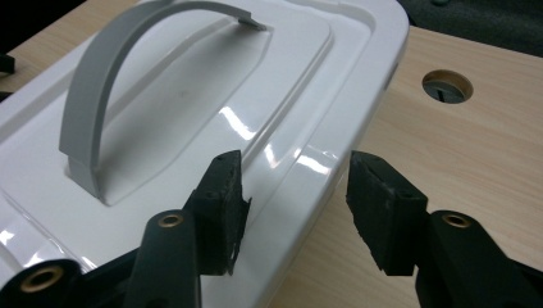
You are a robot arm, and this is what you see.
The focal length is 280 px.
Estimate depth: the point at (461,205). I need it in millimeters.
231mm

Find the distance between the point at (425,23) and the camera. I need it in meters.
1.304m

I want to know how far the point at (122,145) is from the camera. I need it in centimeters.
16.4cm

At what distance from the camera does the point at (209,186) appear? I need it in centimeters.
7.7cm

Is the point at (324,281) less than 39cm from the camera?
yes

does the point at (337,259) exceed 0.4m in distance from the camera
no

